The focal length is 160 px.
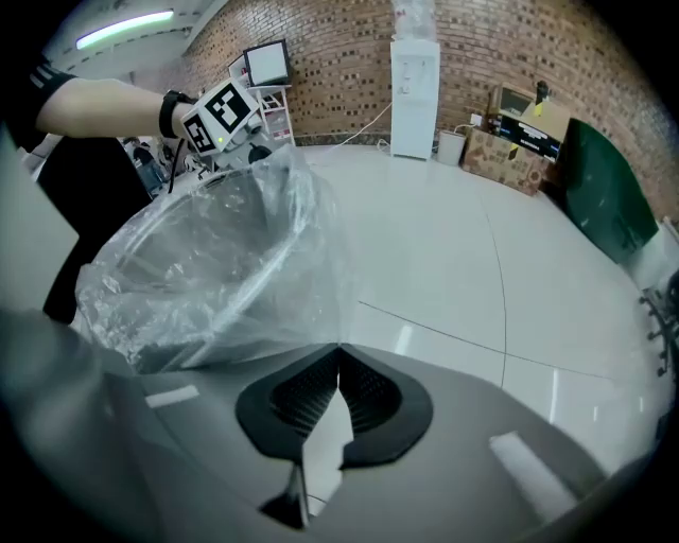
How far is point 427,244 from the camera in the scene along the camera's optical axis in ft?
1.515

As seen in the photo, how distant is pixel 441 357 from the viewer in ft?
0.881

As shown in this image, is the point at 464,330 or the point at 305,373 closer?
the point at 305,373

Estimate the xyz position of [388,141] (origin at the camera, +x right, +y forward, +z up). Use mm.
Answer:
(472, 1254, 1180)

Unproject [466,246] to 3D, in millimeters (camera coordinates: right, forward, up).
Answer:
(415, 440, 64)

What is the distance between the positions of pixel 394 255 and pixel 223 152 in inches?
17.66

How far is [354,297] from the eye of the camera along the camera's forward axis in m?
0.381

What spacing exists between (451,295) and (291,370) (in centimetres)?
41.5

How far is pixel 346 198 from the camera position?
677 millimetres

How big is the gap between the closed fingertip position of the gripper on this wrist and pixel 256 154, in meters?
0.295

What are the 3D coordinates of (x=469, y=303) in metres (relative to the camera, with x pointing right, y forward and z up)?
(0.323, 0.327, -0.093)

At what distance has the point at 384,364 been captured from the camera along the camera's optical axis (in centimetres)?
7.6

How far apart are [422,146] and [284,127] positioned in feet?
4.884

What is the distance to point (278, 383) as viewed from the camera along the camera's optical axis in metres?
0.058

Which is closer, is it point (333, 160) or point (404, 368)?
point (404, 368)

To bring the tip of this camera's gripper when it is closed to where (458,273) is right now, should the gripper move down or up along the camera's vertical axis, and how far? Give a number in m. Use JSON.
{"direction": "up", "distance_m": 0.034}

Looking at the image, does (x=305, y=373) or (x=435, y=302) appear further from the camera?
(x=435, y=302)

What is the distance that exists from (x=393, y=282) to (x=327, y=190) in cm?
53.0

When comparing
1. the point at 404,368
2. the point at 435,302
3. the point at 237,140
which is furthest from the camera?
the point at 435,302

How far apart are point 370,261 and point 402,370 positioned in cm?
38.7

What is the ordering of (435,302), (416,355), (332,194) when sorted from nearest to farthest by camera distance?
(416,355) → (435,302) → (332,194)

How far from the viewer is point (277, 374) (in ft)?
0.210

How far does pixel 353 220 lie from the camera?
0.573m

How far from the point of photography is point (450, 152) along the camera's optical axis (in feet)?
2.774

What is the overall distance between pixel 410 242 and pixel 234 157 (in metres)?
0.483

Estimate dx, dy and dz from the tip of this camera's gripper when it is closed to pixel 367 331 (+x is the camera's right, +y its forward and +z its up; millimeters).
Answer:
(69, 221, -87)

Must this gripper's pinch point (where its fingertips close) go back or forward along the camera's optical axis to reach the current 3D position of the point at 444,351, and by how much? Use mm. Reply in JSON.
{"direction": "forward", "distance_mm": 169}
